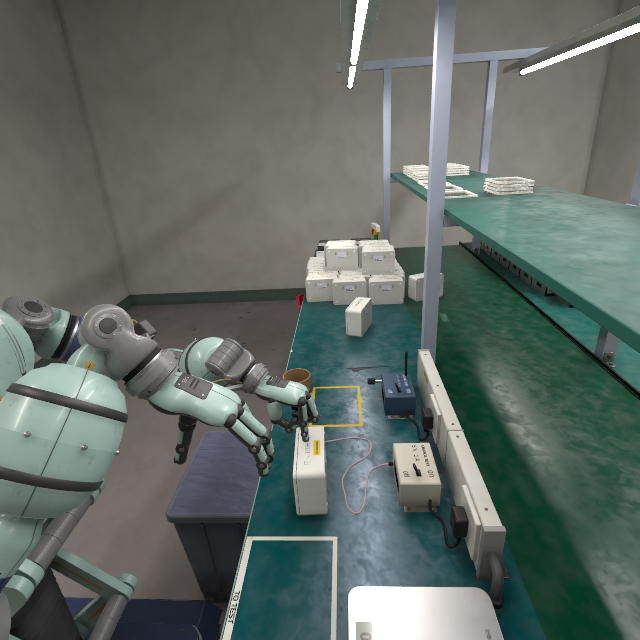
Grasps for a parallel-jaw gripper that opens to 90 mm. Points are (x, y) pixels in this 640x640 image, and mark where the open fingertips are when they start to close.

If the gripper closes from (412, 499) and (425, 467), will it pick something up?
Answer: No

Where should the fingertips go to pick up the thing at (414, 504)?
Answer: [[396, 484], [442, 481]]

